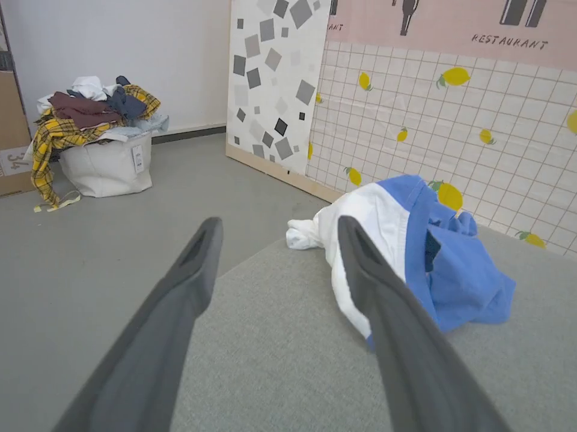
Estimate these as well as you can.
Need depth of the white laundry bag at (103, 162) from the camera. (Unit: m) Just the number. 1.104
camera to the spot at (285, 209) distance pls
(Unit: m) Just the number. 1.257
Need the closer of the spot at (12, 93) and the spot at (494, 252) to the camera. spot at (494, 252)
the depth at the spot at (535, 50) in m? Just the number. 0.745
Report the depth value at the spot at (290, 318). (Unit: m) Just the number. 0.302
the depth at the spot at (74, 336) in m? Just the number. 0.669
